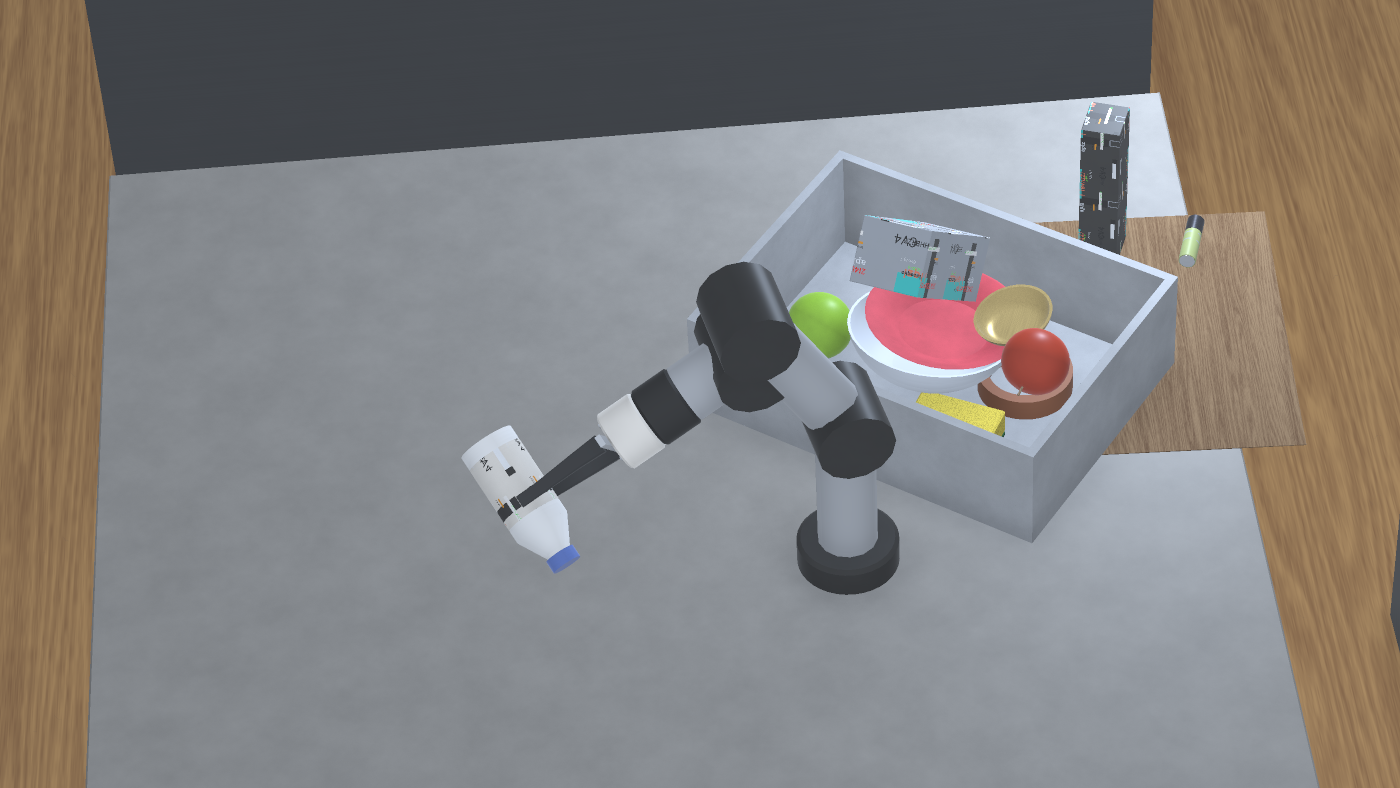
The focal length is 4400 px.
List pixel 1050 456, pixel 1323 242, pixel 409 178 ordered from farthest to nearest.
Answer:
pixel 1323 242
pixel 409 178
pixel 1050 456

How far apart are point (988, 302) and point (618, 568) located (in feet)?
1.565

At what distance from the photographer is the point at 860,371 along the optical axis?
423.1 cm

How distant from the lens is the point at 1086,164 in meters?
4.566

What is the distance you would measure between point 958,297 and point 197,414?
0.797 m

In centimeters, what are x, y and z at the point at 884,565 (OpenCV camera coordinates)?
(18.1, 16.8, 431.1)

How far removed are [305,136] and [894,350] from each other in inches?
34.35

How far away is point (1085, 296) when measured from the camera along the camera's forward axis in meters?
4.539

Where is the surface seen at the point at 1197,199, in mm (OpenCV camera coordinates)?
(686, -268, 6065)

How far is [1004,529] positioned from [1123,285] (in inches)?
11.96

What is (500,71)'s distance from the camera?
493.0 cm

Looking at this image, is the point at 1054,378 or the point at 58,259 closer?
the point at 1054,378

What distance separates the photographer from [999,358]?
4.440 metres

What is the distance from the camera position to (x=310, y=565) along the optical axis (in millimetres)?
4386

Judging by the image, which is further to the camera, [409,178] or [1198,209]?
[1198,209]

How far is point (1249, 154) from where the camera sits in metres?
6.128

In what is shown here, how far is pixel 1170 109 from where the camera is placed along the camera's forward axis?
6.205 m
